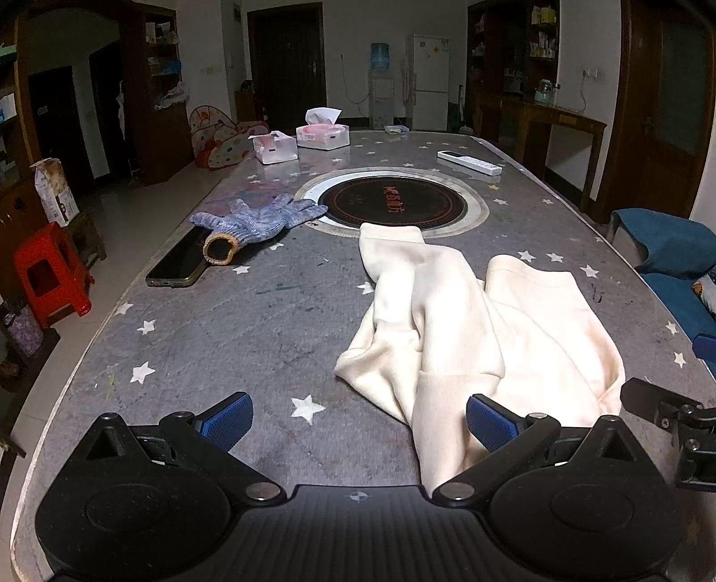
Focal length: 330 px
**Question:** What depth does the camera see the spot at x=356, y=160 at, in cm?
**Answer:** 68.9 centimeters

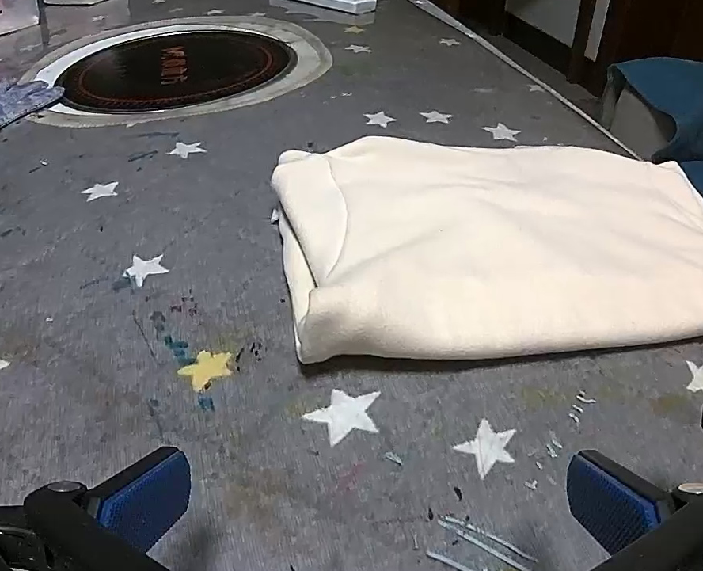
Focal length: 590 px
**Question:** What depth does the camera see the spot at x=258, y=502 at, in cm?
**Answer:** 19.0 centimeters

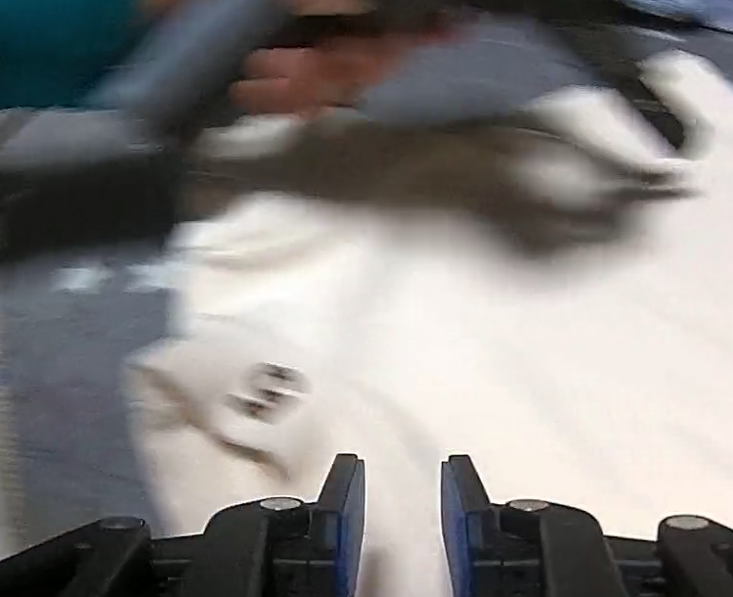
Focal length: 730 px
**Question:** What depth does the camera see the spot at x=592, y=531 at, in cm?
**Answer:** 8.7 centimeters

